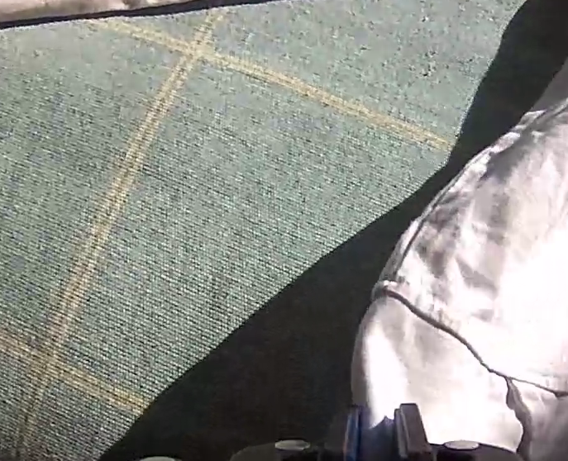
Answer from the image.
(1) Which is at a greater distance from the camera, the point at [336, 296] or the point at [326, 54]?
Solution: point at [326, 54]
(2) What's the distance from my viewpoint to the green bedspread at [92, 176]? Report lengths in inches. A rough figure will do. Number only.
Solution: 9
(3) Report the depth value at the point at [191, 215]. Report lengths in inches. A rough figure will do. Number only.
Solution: 9
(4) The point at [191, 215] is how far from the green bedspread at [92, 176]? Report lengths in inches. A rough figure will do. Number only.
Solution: 2
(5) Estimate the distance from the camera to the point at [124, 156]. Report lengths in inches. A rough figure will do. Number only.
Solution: 10
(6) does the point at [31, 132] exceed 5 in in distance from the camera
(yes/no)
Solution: Yes.
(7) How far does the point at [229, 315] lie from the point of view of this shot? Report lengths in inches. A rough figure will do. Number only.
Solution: 9
